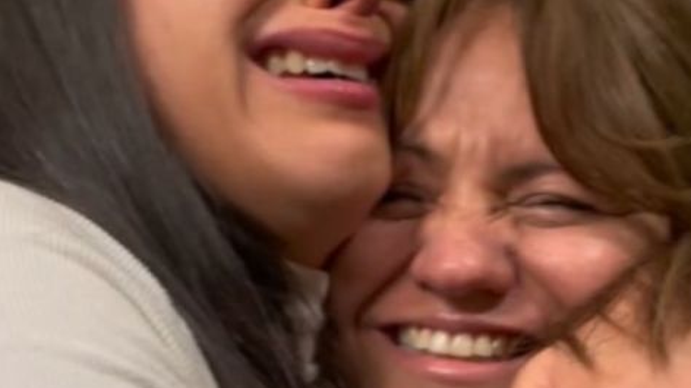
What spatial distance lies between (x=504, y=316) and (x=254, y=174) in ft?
0.44

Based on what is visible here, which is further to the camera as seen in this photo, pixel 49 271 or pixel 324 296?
pixel 324 296

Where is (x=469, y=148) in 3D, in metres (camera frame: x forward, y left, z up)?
(0.63, -0.06, 0.02)

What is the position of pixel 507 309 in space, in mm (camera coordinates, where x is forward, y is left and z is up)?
(618, -75, -53)

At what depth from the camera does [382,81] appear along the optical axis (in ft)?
2.09

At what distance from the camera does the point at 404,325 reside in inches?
24.8

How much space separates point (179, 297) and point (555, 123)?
7.6 inches

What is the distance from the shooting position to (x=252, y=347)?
590 mm

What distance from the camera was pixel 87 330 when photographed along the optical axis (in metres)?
0.53

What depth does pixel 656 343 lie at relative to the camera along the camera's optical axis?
609 millimetres

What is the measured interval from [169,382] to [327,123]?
0.47ft

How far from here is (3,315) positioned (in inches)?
20.2

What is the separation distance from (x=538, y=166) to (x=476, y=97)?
0.04 m

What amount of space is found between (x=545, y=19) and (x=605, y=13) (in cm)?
3

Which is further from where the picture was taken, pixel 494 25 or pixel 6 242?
pixel 494 25

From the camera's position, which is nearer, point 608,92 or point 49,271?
point 49,271

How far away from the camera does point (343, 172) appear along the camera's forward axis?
2.00 ft

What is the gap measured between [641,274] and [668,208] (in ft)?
0.11

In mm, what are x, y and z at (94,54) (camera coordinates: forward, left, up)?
(566, 107, 59)

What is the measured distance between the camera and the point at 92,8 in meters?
0.57

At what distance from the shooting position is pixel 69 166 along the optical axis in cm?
56
